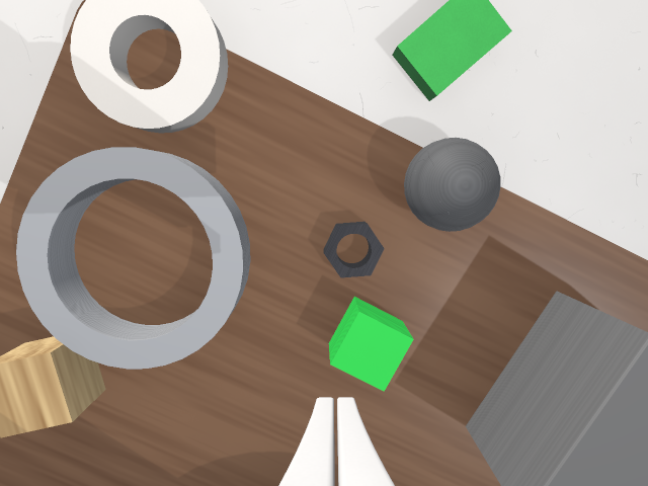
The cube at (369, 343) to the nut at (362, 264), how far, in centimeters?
Approximately 3.8 cm.
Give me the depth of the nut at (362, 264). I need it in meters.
It's roughly 0.229 m from the lens.
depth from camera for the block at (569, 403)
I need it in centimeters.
That's 19.2 cm.
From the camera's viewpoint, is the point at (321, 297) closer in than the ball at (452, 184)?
no
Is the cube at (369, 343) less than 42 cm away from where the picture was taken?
yes
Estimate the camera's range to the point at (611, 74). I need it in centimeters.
I'd say 23.1 cm.
